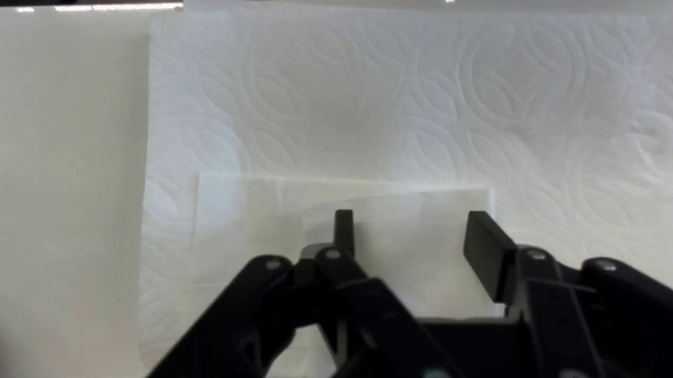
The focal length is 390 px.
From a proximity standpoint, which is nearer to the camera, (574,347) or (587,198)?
(574,347)

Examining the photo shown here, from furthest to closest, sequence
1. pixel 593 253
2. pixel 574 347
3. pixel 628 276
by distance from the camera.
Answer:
pixel 593 253, pixel 628 276, pixel 574 347

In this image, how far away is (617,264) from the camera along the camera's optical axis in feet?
0.38

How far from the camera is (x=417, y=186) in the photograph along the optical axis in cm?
18.4

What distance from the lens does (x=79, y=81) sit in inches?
7.70

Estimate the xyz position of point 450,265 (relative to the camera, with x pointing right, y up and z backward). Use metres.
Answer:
(0.053, -0.035, -0.182)

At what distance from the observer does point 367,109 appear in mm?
186

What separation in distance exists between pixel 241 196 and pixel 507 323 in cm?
13.0

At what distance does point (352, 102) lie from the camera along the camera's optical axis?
0.611 feet

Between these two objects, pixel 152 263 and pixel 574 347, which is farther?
pixel 152 263

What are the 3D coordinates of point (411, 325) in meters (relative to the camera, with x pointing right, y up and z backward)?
(0.016, -0.030, -0.084)

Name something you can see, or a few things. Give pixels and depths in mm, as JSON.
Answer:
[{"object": "larger embossed white sheet", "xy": [346, 99], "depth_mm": 186}]

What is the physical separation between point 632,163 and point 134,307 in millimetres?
251

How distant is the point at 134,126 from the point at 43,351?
0.12m

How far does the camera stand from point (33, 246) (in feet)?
0.64

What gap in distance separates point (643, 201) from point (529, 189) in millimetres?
53

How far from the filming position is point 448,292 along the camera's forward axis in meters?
0.18

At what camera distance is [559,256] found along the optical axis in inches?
7.12
